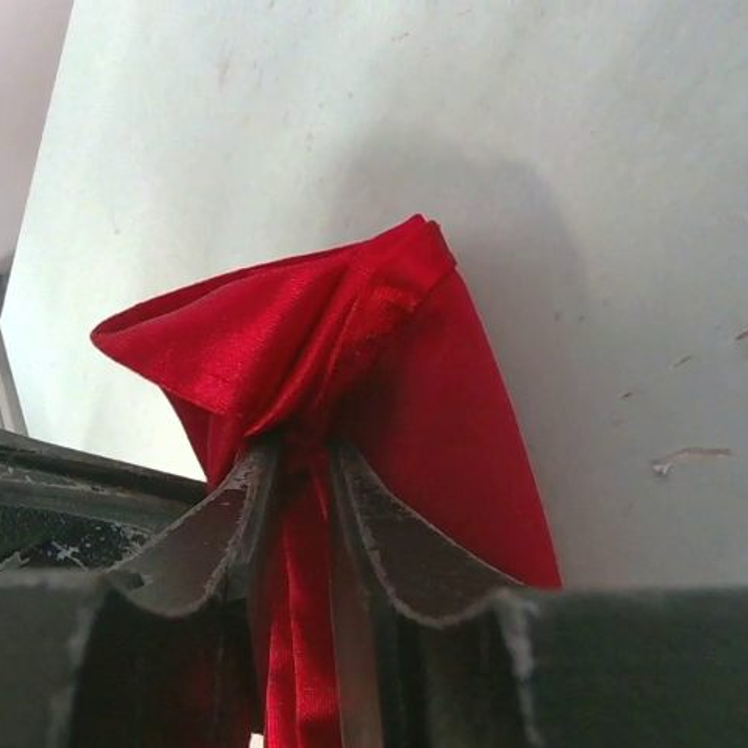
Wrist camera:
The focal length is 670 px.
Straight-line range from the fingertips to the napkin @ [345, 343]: 3.7 centimetres.
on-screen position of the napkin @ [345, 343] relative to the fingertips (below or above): Above.
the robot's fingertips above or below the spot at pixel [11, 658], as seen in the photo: Above.
